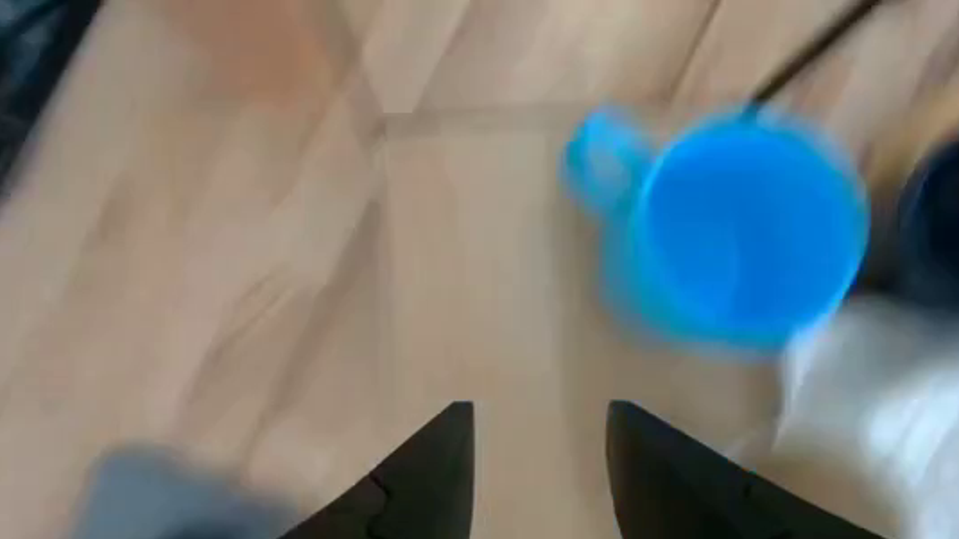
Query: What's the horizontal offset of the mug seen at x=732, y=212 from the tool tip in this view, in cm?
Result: 10.0 centimetres to the right, roughly.
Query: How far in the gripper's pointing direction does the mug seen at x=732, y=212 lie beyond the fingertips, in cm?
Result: 17.7 centimetres or so.
